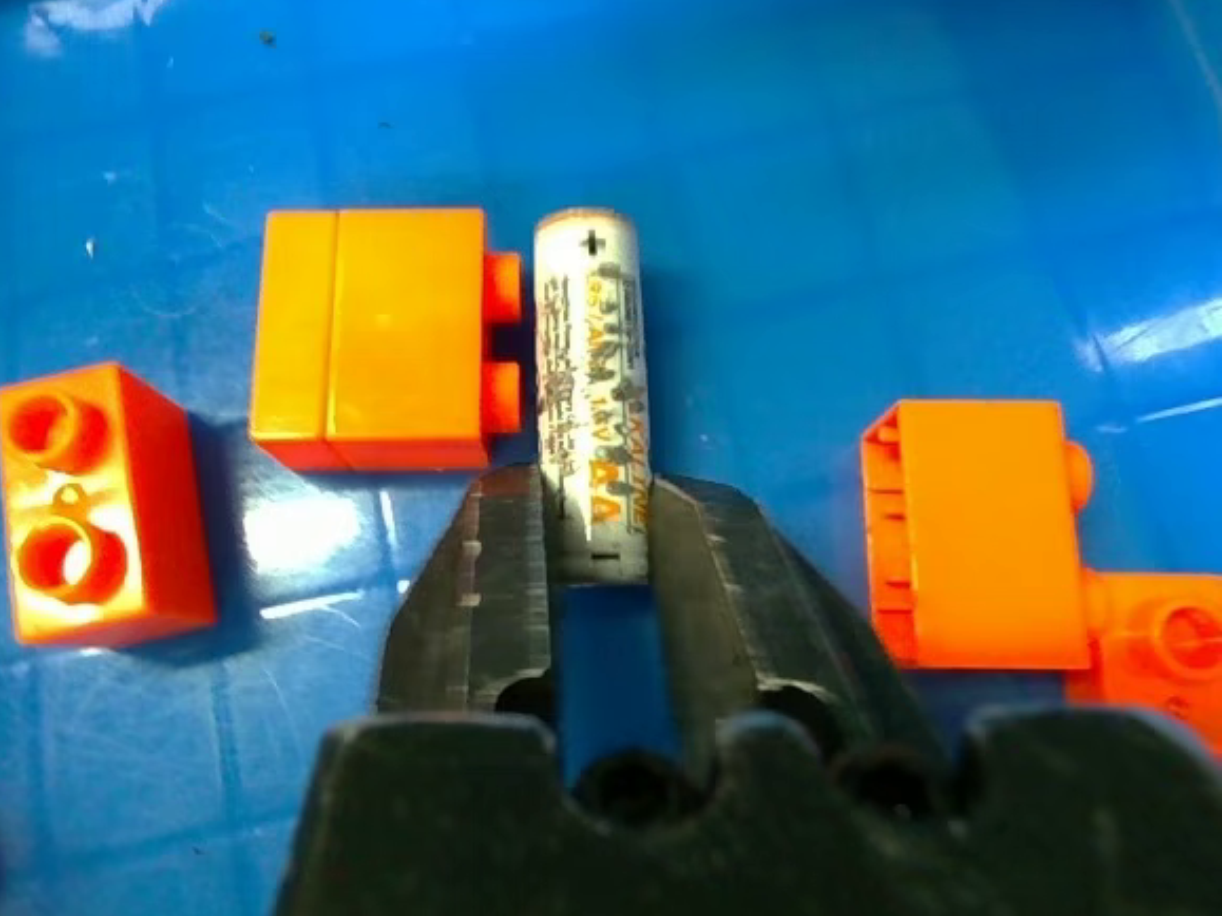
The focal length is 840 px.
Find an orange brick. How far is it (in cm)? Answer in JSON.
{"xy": [108, 562], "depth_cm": 9.0}
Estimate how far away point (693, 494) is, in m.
0.099
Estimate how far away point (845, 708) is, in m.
0.067
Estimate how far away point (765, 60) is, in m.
0.128
